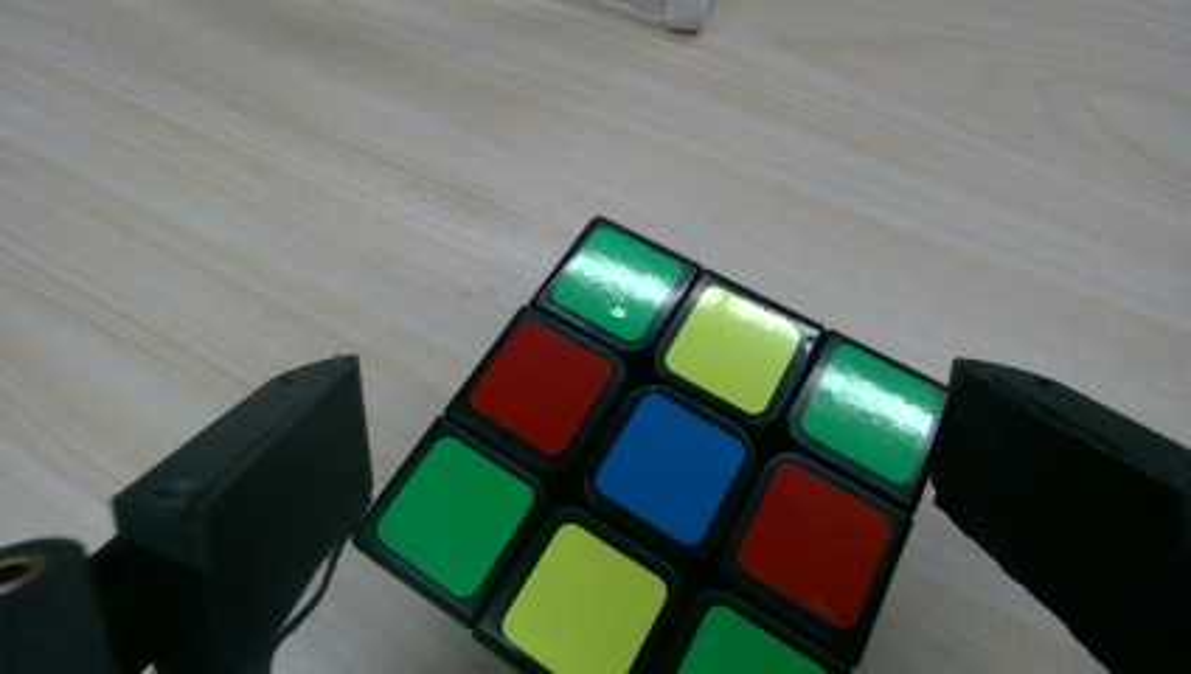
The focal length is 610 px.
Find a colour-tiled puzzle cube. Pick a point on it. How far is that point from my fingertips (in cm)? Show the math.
Where the fingertips would meet: pixel (642, 372), depth ≈ 11.2 cm
Colour-tiled puzzle cube: pixel (647, 504), depth ≈ 7.5 cm
Forward = object depth - fingertip depth = 7.5 - 11.2 = -3.7 cm
Right of the fingertips ≈ -0.2 cm
Down from the fingertips ≈ 1.4 cm
Distance = sqrt(forward^2 + right^2 + down^2) = sqrt((-3.7)^2 + (-0.2)^2 + 1.4^2) = 4.0 cm
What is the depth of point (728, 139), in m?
0.172
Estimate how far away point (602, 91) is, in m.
0.181
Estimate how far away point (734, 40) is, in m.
0.189
